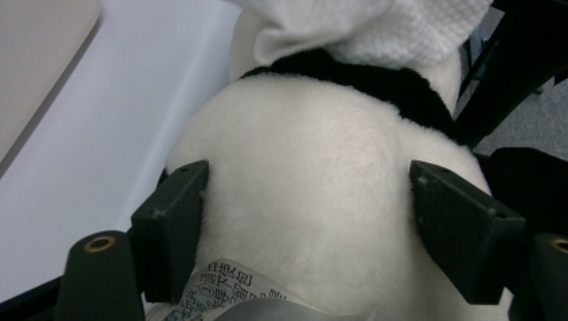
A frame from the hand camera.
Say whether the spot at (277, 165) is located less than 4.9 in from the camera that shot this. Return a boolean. True
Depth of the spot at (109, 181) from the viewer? 7.9 in
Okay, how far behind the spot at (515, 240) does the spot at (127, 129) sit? 6.0 in
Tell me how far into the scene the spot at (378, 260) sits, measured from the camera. 3.3 in
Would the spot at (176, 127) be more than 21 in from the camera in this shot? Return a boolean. False
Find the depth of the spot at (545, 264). 2.3 in
